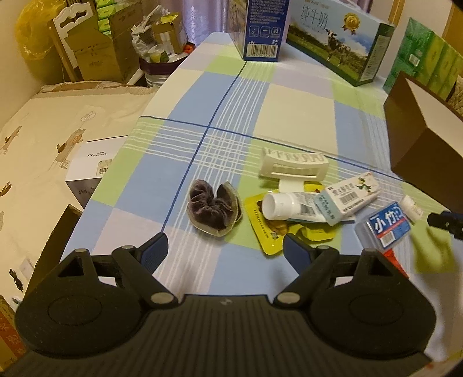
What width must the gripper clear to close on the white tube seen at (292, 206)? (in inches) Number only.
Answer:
1.2
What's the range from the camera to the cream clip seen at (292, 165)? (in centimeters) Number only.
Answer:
24.8
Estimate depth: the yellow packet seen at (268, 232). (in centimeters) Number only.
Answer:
23.3
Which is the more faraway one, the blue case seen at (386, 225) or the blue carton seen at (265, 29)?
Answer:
blue carton
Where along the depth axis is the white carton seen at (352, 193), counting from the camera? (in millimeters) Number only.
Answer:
234
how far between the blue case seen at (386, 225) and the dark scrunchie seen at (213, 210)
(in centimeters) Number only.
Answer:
22.6
